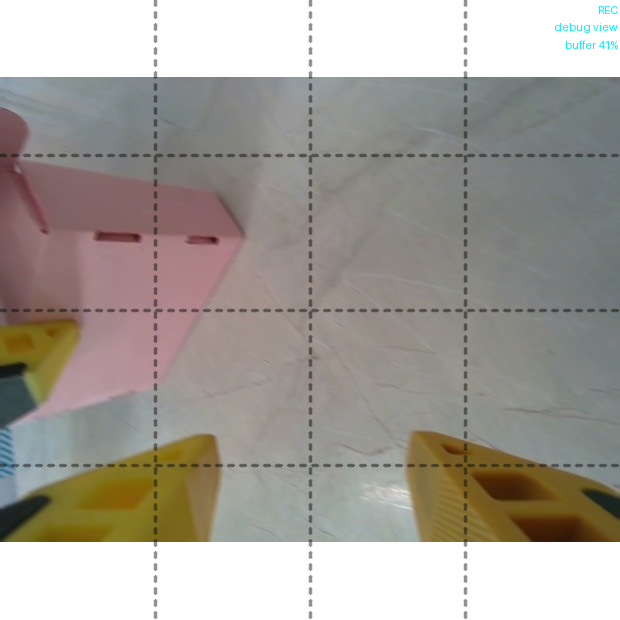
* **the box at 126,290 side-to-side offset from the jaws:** 9.4 centimeters to the left
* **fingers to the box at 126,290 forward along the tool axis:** 11.1 centimeters
